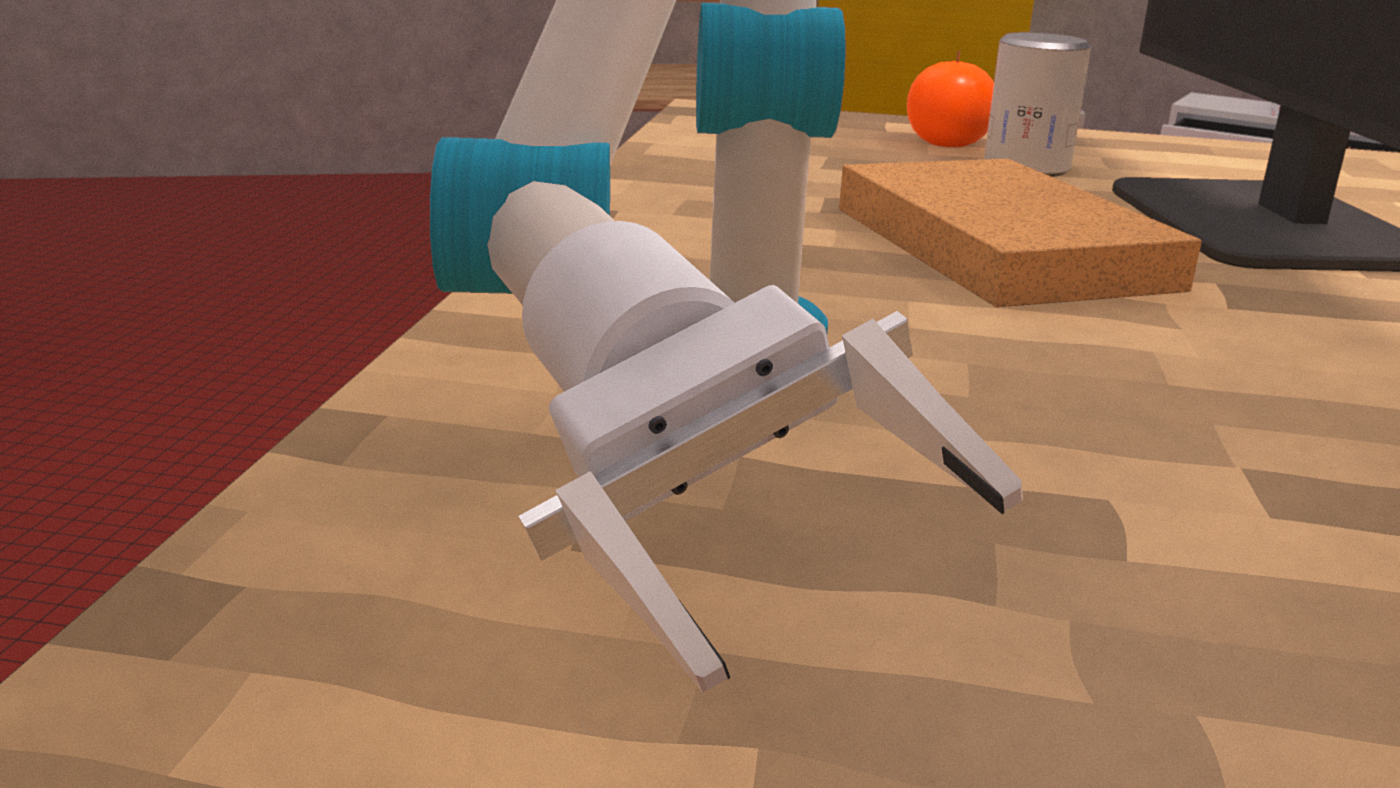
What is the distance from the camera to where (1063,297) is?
73.7cm

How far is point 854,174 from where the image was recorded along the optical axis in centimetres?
88.5

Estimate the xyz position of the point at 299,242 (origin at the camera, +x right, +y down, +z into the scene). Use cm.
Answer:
(-97.3, -36.8, 299.0)

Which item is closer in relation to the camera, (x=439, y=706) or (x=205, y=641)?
(x=439, y=706)

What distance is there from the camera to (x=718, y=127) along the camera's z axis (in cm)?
54.7

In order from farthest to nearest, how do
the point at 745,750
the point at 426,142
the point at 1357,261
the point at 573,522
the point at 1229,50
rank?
the point at 426,142, the point at 1229,50, the point at 1357,261, the point at 745,750, the point at 573,522

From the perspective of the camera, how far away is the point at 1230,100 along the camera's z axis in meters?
2.606

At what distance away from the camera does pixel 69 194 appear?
3.298 metres

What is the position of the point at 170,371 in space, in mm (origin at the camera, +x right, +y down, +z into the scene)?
(-963, -41, 2238)

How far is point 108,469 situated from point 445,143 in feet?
5.475

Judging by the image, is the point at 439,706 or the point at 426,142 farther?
the point at 426,142

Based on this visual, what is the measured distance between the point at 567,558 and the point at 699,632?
0.559 ft

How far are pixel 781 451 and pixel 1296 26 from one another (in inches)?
23.32

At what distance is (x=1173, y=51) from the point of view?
3.504 feet

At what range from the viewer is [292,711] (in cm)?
36.2

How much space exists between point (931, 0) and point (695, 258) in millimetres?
2809

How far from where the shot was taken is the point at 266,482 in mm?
490
